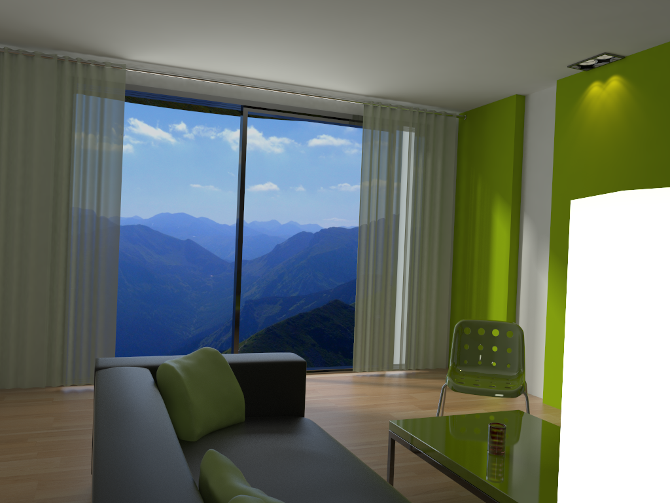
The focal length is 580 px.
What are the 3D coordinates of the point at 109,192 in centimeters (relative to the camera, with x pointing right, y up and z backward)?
(-181, 47, -465)

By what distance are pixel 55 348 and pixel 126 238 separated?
6401 millimetres

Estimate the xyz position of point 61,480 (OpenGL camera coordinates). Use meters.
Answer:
(-1.35, -1.13, -2.86)

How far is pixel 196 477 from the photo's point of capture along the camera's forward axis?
6.68ft

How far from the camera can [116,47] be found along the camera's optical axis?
4.36 metres

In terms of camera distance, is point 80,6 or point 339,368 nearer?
point 80,6

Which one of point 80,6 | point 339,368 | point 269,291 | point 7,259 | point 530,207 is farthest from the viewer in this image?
point 269,291

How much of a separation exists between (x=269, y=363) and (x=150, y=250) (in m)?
8.53

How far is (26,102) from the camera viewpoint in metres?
4.43

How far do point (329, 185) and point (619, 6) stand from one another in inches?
332

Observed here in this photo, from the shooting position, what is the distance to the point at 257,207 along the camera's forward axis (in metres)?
11.5

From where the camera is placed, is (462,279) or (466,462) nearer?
(466,462)

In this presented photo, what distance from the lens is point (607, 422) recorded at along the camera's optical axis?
33 cm

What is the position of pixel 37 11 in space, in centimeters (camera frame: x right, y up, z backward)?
(-191, 154, -372)

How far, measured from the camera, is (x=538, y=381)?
195 inches

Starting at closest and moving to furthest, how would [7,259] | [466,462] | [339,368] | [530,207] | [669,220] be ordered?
1. [669,220]
2. [466,462]
3. [7,259]
4. [530,207]
5. [339,368]

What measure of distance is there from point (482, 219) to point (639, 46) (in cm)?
209

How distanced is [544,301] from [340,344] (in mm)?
7013

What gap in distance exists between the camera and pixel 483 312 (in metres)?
5.52

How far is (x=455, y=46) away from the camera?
13.3ft

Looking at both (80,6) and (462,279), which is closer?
(80,6)

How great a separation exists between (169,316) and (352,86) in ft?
23.7

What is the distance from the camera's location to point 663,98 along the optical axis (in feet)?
12.5
